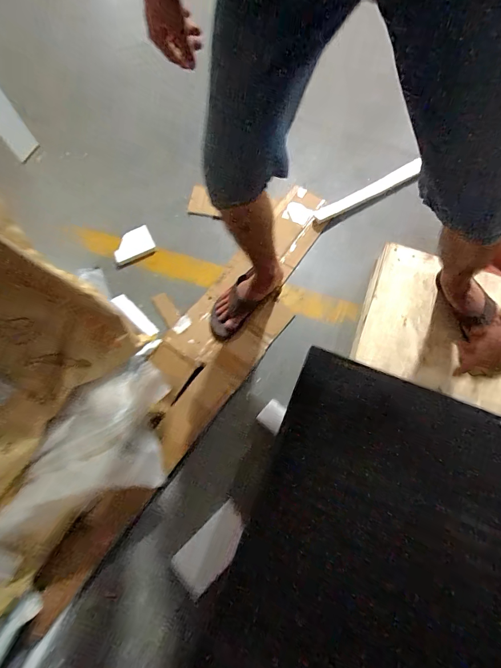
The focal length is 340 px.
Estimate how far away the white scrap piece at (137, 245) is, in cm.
109.8
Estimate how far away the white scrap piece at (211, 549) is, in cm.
76.1
